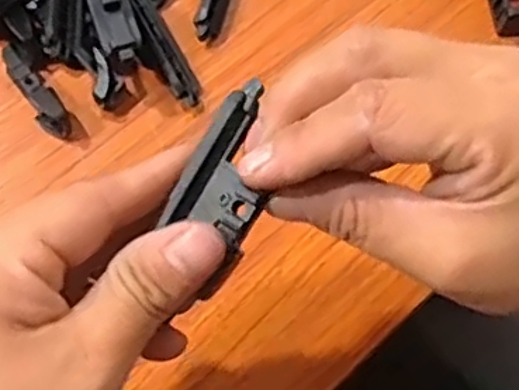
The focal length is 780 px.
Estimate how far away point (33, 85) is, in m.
0.348
